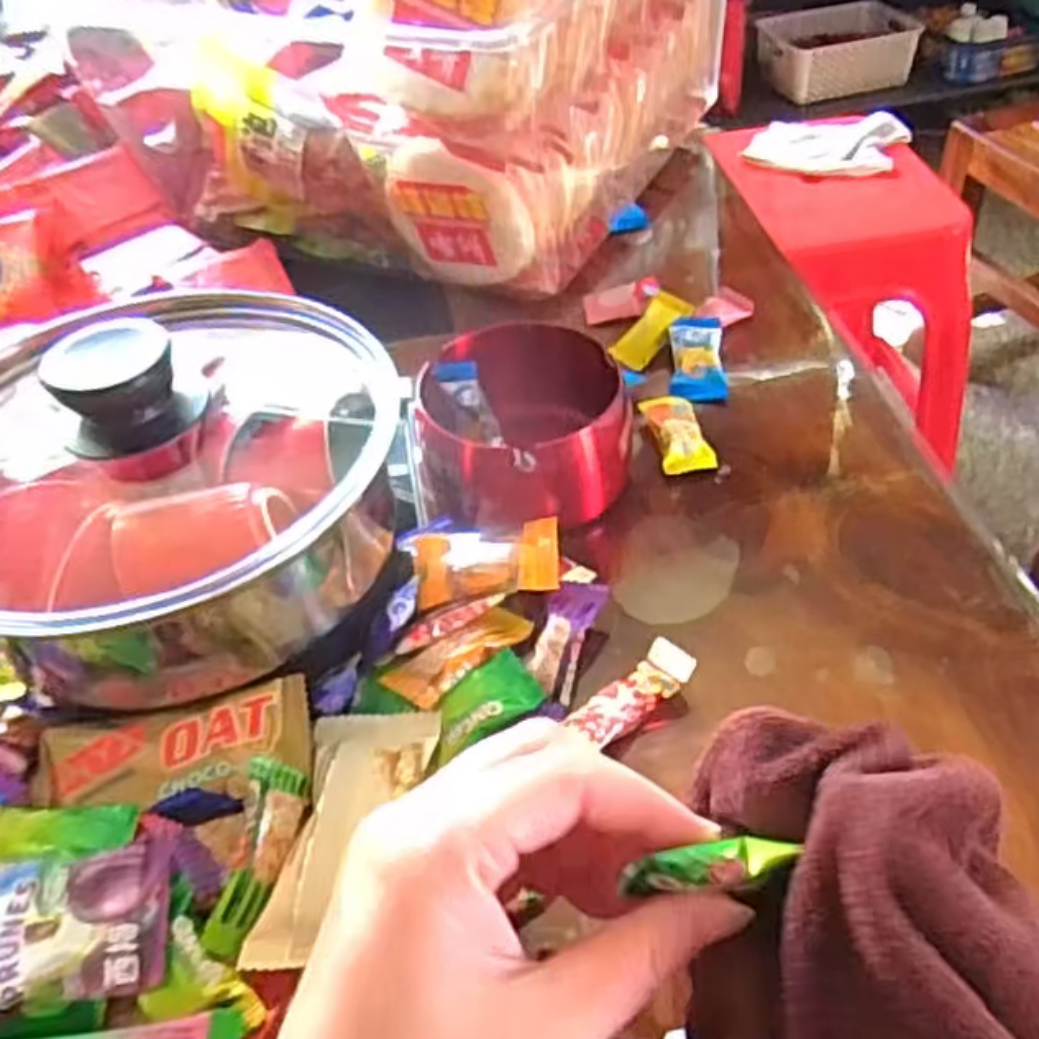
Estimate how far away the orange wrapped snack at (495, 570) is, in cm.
37.6
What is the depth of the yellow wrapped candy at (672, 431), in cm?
44.5
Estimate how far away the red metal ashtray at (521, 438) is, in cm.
40.7
